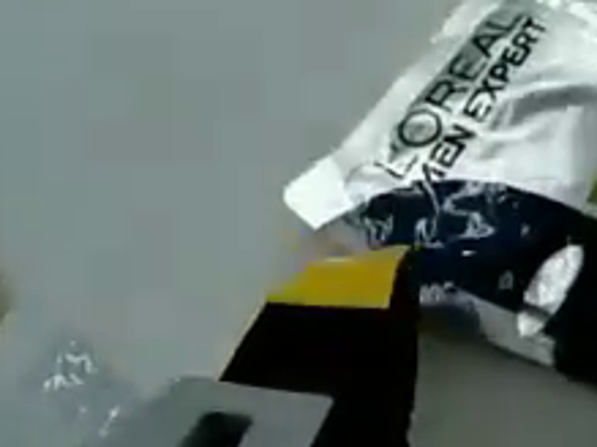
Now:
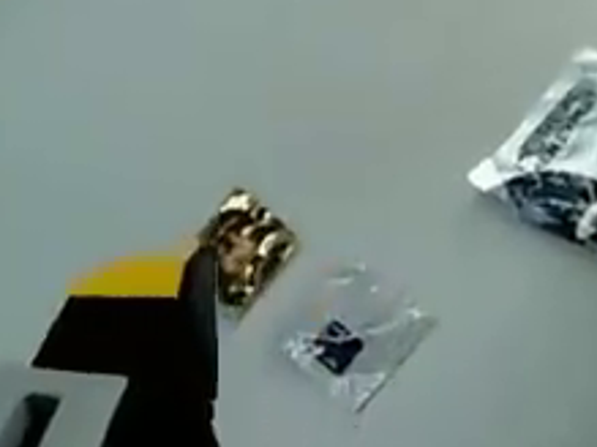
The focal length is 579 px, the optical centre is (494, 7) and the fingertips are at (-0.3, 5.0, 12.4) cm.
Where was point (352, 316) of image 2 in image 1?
out of view
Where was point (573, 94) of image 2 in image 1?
[497, 23]
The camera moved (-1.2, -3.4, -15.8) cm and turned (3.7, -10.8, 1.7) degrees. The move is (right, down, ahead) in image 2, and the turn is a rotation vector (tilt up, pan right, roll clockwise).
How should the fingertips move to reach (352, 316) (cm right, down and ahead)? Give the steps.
In image 1: out of view, so can't triangulate
Depth by eye ≈ 24.8 cm
Right of the camera ≈ -7.0 cm
Down from the camera ≈ 15.1 cm
From the fingertips = (right, down, depth) - fingertips = (-7.0, 15.1, 24.8) - (-0.3, 5.0, 12.4) = (-6.7, 10.1, 12.4) cm
Between the fingers? no
